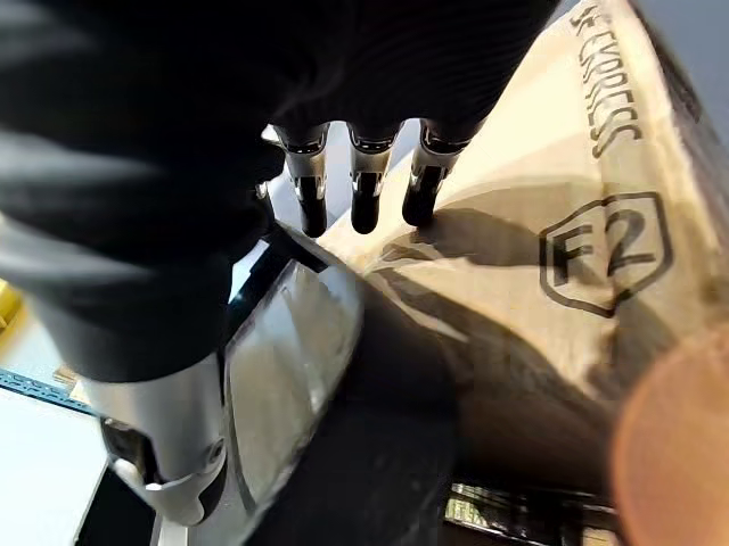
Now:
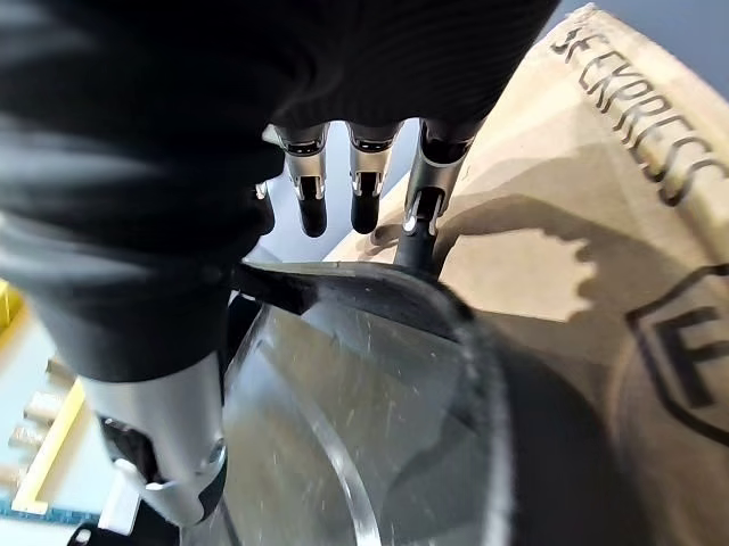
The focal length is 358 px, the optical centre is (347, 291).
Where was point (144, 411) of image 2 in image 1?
on the gripper
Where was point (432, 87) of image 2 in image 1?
on the gripper
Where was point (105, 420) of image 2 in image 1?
on the gripper
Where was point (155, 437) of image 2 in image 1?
on the gripper
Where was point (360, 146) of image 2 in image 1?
on the gripper
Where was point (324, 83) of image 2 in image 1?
on the gripper
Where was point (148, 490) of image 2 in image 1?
on the gripper
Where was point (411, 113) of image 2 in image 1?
on the gripper
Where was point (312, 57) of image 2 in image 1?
on the gripper
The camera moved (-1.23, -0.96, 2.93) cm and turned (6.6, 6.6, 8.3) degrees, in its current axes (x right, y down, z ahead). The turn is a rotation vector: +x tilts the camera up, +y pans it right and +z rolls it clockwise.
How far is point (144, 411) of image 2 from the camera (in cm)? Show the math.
Match in image 1: it moves with the camera, so can't triangulate
Estimated depth ~ 6.5 cm
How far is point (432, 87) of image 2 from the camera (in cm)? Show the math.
Match in image 1: it moves with the camera, so can't triangulate
Estimated depth ~ 7.5 cm
